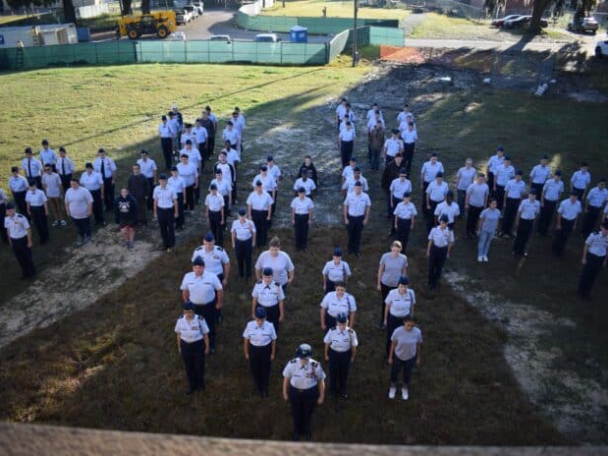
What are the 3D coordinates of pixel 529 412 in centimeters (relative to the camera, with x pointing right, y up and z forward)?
(339, -276, 779)

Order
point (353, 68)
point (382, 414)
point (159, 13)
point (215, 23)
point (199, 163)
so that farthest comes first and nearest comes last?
1. point (215, 23)
2. point (159, 13)
3. point (353, 68)
4. point (199, 163)
5. point (382, 414)

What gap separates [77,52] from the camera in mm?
32205

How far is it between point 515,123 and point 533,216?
11237 mm

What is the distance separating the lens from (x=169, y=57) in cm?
3276

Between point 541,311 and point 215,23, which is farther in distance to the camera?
point 215,23

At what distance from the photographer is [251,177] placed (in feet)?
53.9

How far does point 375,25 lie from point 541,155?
94.5ft

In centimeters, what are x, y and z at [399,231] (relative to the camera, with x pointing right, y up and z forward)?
(212, -8, 1152)

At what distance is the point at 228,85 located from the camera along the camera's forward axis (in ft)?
89.7

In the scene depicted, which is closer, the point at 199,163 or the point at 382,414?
the point at 382,414

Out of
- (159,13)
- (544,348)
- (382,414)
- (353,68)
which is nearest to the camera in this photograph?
(382,414)

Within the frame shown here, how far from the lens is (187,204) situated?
1431 cm

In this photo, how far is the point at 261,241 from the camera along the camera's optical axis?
12.4 metres

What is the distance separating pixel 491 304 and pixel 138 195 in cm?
870

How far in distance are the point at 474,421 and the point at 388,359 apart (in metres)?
1.56

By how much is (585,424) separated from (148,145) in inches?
634

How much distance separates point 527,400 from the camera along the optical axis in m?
8.04

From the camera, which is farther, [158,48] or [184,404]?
[158,48]

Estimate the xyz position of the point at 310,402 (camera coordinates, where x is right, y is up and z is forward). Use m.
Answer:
(0.09, -2.31, 6.83)

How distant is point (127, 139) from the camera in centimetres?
1958

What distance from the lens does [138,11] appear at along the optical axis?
59.9m

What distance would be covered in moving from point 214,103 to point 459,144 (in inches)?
446
